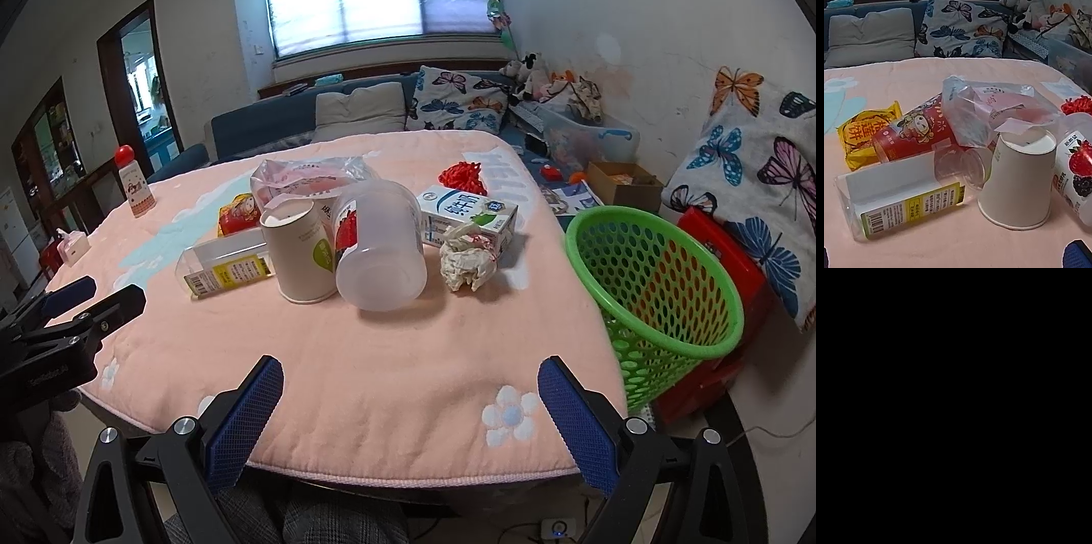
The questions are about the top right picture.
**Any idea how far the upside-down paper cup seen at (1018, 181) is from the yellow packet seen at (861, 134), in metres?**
0.208 metres

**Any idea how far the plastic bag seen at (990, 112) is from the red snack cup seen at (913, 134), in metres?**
0.090 metres

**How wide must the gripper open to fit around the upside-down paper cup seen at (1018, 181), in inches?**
2.3 inches

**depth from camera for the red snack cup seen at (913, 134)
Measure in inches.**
11.9 inches

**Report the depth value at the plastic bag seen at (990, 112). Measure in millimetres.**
253 millimetres

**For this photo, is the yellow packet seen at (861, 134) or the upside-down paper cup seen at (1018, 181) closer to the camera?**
the upside-down paper cup

